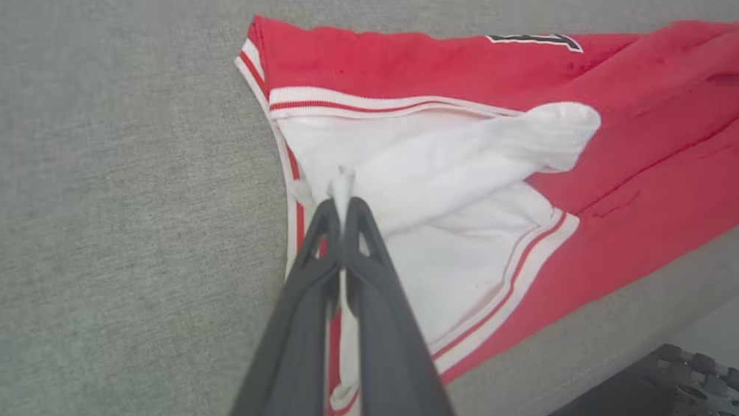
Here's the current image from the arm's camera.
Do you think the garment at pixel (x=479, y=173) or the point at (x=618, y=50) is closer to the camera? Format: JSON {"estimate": "garment at pixel (x=479, y=173)"}
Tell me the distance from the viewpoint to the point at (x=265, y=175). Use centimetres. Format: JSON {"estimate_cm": 18.8}
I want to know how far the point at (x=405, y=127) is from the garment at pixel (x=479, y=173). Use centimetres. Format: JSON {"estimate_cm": 4.5}
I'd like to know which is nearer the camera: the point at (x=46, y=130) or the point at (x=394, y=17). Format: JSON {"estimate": "point at (x=46, y=130)"}
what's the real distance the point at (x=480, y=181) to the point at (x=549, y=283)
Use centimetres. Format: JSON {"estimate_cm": 7.6}
